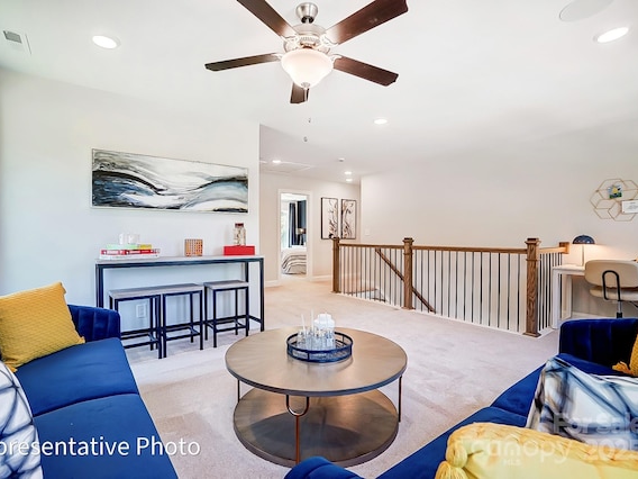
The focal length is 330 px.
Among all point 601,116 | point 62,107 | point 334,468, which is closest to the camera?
point 334,468

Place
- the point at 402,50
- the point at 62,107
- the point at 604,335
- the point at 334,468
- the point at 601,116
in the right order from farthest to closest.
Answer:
the point at 601,116 → the point at 62,107 → the point at 402,50 → the point at 604,335 → the point at 334,468

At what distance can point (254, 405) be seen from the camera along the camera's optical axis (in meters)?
2.10

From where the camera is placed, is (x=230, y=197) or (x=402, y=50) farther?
(x=230, y=197)

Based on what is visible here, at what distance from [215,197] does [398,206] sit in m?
4.14

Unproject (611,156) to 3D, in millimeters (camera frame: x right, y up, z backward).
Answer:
(3670, 1038, -4269)

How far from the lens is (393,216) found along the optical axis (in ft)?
22.6

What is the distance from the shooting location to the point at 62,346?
6.10 ft

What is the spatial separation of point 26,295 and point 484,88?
12.4ft

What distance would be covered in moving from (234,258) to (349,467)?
2322 mm

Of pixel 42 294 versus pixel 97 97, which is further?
pixel 97 97

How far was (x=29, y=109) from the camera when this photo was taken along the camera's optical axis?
9.21 ft

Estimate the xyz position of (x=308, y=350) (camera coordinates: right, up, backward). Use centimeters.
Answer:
(-6, -61, -183)

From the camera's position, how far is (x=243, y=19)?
205 centimetres

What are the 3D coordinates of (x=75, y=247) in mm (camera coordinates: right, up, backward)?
(-2251, -77, -3002)

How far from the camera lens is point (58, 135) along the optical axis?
293cm

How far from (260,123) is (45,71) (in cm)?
204

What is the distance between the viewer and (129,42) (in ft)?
7.50

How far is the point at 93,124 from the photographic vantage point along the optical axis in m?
3.08

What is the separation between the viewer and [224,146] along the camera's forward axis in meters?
3.84

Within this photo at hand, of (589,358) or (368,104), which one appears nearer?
(589,358)

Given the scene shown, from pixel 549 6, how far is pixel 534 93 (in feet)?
4.61

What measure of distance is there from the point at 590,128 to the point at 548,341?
2746mm
